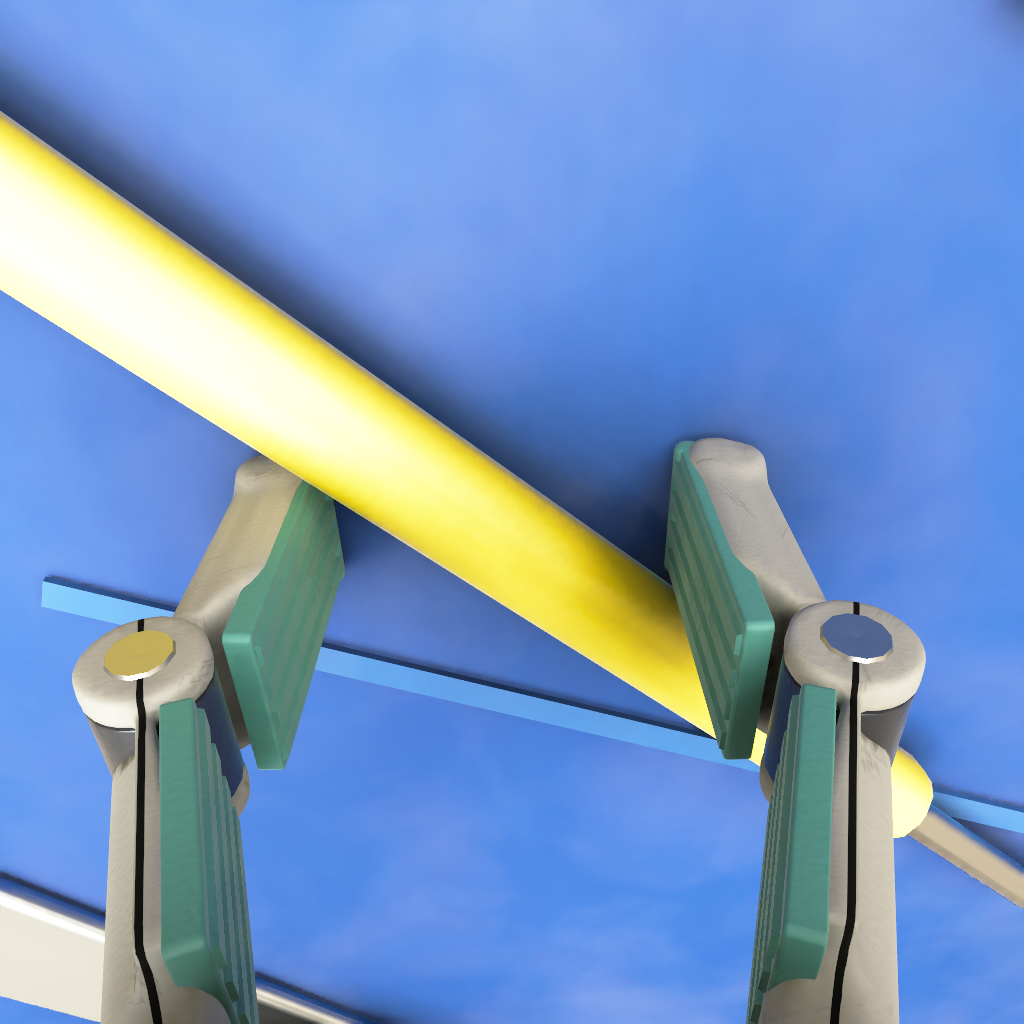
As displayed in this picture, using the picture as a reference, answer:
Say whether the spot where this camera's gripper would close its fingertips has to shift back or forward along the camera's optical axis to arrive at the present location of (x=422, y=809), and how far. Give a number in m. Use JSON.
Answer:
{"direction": "forward", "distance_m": 0.055}

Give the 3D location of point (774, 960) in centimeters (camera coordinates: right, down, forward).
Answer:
(2.2, 3.8, 7.6)

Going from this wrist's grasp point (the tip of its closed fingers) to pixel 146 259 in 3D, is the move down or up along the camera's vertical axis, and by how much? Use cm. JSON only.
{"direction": "up", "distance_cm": 3.7}

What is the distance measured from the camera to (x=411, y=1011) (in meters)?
0.239

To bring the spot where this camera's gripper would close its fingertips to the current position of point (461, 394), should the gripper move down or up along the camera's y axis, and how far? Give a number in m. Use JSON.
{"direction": "up", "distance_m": 0.024}

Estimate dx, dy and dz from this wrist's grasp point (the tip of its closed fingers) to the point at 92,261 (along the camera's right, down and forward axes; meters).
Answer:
(-0.048, -0.036, -0.032)

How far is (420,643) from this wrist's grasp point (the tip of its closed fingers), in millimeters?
36

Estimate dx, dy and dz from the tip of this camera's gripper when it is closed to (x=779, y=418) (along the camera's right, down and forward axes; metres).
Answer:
(0.043, -0.021, 0.001)

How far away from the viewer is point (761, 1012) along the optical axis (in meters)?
0.078

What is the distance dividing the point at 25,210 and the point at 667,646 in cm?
10.7

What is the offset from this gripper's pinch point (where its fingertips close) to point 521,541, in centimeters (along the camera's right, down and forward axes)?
(0.3, -0.2, -0.6)

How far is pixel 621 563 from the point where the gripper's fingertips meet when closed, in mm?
19

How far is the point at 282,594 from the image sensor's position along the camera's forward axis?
115 millimetres

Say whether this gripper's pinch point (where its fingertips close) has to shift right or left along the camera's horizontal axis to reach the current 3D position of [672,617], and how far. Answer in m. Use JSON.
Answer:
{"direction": "right", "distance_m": 0.027}

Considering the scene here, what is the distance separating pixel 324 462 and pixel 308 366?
13 mm

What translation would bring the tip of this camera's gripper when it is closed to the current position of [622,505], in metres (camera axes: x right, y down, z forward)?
(0.020, -0.007, 0.010)

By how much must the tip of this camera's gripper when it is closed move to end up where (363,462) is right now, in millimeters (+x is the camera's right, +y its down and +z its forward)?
(-19, -13, -16)

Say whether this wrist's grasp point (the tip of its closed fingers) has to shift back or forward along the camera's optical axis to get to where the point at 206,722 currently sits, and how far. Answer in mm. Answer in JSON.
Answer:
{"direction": "back", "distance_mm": 39}

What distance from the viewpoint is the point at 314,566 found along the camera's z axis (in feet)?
0.429
